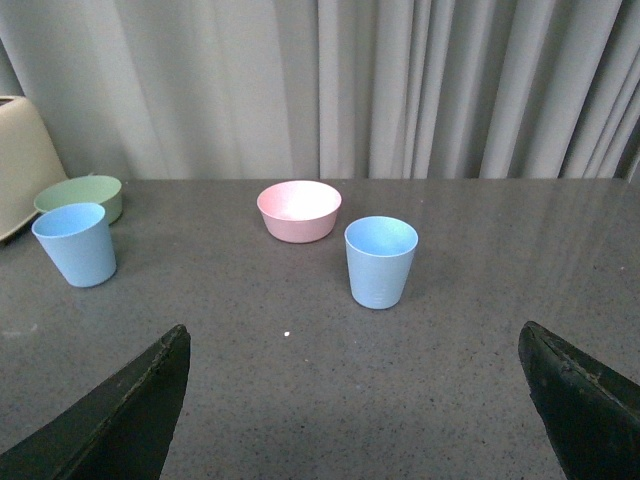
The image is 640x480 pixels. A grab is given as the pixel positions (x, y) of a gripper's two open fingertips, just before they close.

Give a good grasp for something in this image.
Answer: [[338, 253], [421, 260]]

